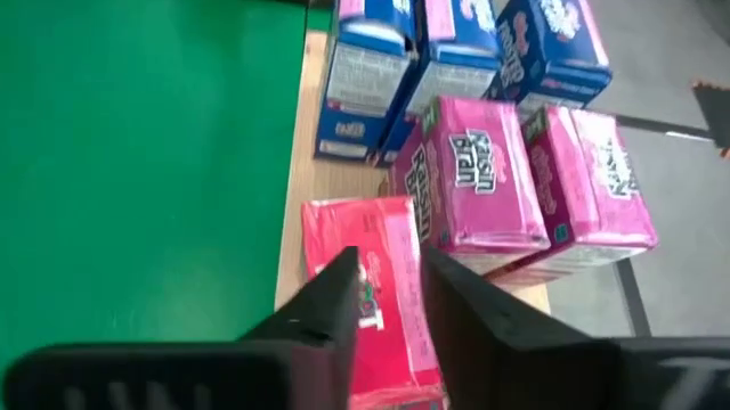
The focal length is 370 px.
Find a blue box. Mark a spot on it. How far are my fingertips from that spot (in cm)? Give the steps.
Where the fingertips would meet: at (398, 266), depth ≈ 10.9 cm
Blue box: at (371, 46), depth ≈ 17.5 cm
Forward = object depth − fingertip depth = 17.5 − 10.9 = 6.6 cm
Right of the fingertips ≈ -0.7 cm
Down from the fingertips ≈ -9.3 cm
Distance = √(forward² + right² + down²) = √(6.6² + (-0.7)² + (-9.3)²) = 11.4 cm
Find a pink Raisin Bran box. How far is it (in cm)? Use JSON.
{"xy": [599, 227], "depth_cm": 15.6}
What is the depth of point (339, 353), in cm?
6.9
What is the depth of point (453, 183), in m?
0.15
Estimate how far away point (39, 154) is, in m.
0.38
